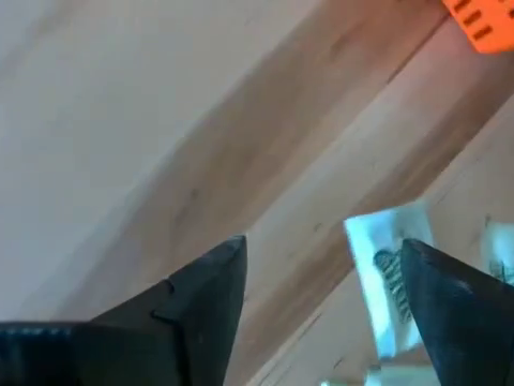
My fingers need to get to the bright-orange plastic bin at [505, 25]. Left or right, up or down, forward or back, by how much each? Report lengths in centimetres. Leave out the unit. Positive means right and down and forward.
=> +6.4, -7.1, +4.0
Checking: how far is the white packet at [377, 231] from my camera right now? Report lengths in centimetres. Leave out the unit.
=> 14.8
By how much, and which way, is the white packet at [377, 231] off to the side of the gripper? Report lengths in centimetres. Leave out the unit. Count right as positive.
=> +2.4
